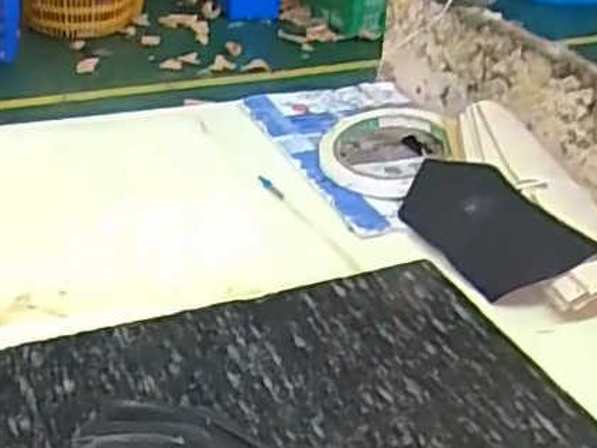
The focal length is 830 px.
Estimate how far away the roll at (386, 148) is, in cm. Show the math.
Edge pixels: (318, 155), (453, 155)
Actual size ≈ 9.7 cm
Size in pixels = 453 - 318 = 135 px
Distance from the camera = focal length × actual size / size in pixels = 830 × 9.7 / 135 = 59.6 cm
